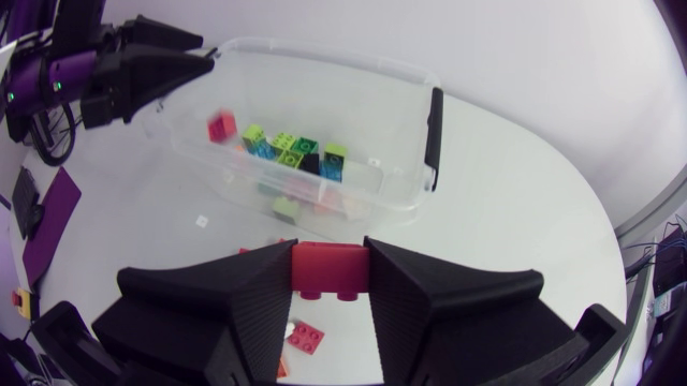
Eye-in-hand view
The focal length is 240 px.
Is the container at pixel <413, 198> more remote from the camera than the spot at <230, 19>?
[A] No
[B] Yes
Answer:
A
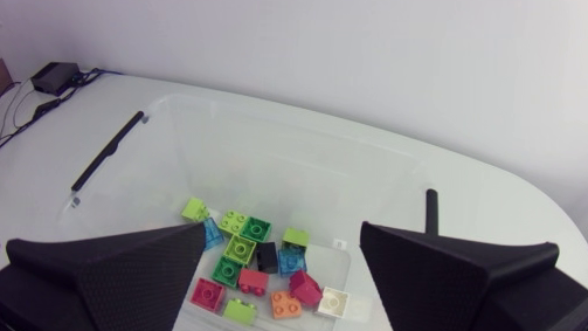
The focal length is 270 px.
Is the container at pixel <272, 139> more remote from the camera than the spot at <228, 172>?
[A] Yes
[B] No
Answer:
B
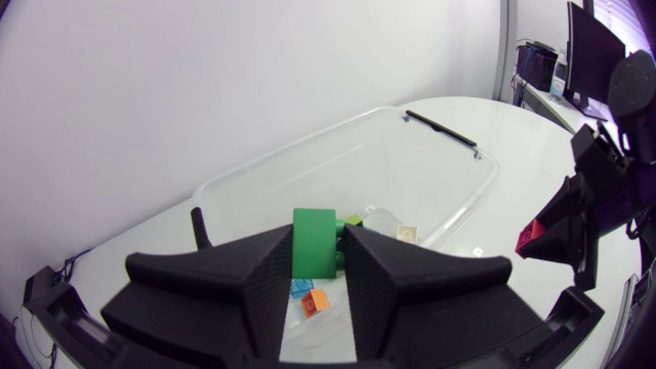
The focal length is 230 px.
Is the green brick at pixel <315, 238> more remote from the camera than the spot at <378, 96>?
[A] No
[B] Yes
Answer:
A
